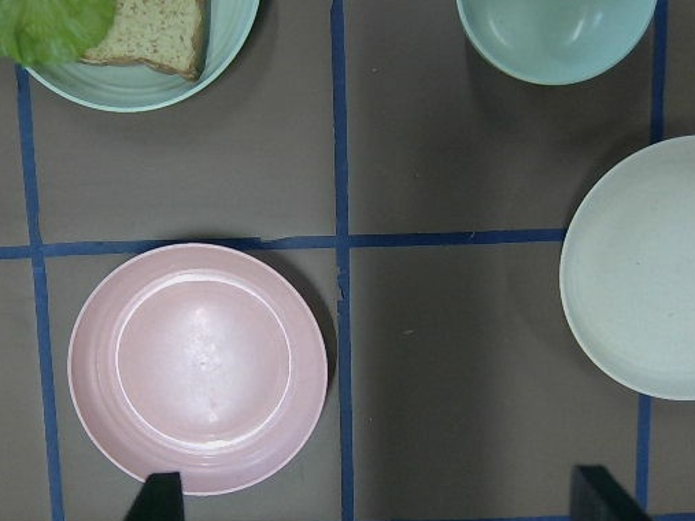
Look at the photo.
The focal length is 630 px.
(1) How far off are the gripper fingertips from the pale pink plate at pixel (199, 366)? In centimetres, please. Digits only.
Solution: 37.5
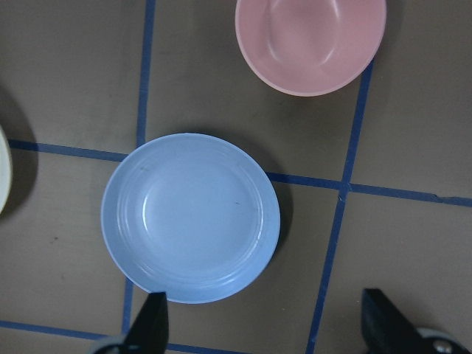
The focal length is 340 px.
(2) How far off are the gripper fingertips from the pale pink plate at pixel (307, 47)? In centimetres, please. Digits only.
Solution: 28.4
